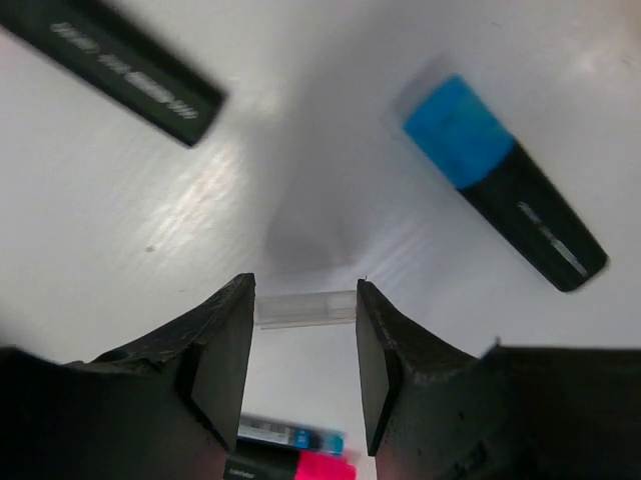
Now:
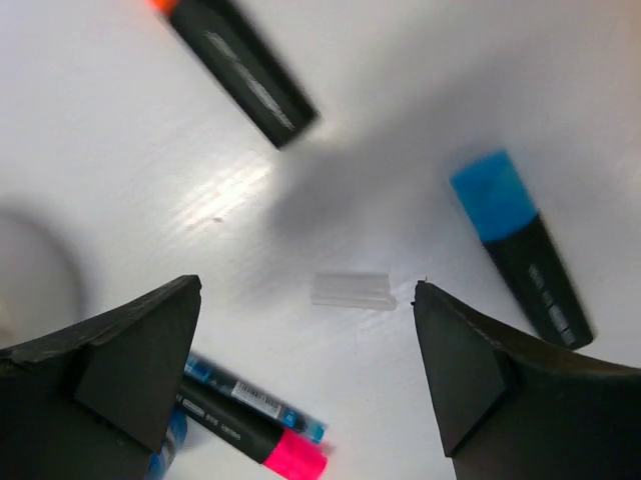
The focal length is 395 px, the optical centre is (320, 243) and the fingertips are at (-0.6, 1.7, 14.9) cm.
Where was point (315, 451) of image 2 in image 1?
[340, 463]
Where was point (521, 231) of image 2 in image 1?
[499, 166]
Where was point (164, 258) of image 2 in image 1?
[104, 312]
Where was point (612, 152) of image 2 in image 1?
[578, 48]
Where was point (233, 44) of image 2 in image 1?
[90, 31]
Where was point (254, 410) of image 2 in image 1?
[260, 442]
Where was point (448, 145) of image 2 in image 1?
[390, 87]
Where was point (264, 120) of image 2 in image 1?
[163, 118]
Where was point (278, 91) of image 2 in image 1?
[166, 77]
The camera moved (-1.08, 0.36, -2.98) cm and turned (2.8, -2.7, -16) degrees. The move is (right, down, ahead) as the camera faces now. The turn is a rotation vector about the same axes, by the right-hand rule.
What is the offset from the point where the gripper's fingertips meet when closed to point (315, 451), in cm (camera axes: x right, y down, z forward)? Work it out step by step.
Same point in image 1: (340, 463)
Lens distortion: small
Without the rotation = (340, 463) rotated by (-2.8, 2.7, 16) degrees = (293, 488)
Shift in y = 488 - 451 = 37 px
Pixels from centre = 488 - 243 = 245 px
Depth = (focal length * move down - pixels from centre * move ahead) / shift = (395 * 0.36 - 245 * (-2.98)) / 37 = (142.2 - (-730.1)) / 37 = 872.3 / 37 = 23.6 cm
Right of the camera ~ -0.3 cm
Down from the camera ~ 12.6 cm
From the fingertips = (right, down, depth) - fingertips = (-0.3, 12.6, 23.6) - (-0.6, 1.7, 14.9) = (0.3, 10.9, 8.7) cm
Would the fingertips close on that exact spot? no
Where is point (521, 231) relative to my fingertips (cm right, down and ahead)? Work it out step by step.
Same point in image 1: (499, 166)
Lens distortion: small
Without the rotation = (499, 166) rotated by (-2.8, 2.7, 16) degrees = (533, 240)
Shift in x = 533 - 521 = 12 px
Pixels from centre = 533 - 320 = 213 px
Depth = (focal length * move right - pixels from centre * move ahead) / shift = (395 * (-1.08) - 213 * (-2.98)) / 12 = (-426.6 - (-634.74)) / 12 = 208.14 / 12 = 17.3 cm
Right of the camera = (x - centre x) * depth / focal length = (521 - 320) * 17.3 / 395 = 8.8 cm
Down from the camera = (y - centre y) * depth / focal length = (231 - 243) * 17.3 / 395 = -0.5 cm
From the fingertips = (right, down, depth) - fingertips = (8.8, -0.5, 17.3) - (-0.6, 1.7, 14.9) = (9.4, -2.2, 2.4) cm
Would the fingertips close on that exact spot? no
